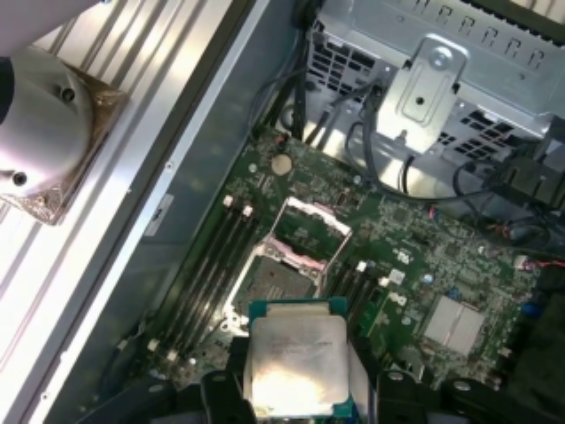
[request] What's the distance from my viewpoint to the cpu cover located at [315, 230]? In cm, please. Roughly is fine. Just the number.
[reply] 33
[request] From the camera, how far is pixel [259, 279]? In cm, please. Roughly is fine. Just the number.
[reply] 33
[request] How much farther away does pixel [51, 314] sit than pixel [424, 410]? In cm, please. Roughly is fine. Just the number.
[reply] 27
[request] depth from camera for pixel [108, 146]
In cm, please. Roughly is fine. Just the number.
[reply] 37
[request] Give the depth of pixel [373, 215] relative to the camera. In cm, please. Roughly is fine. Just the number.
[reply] 33
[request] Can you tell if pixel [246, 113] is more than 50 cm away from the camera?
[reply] No.
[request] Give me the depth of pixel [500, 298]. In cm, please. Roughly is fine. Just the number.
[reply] 33
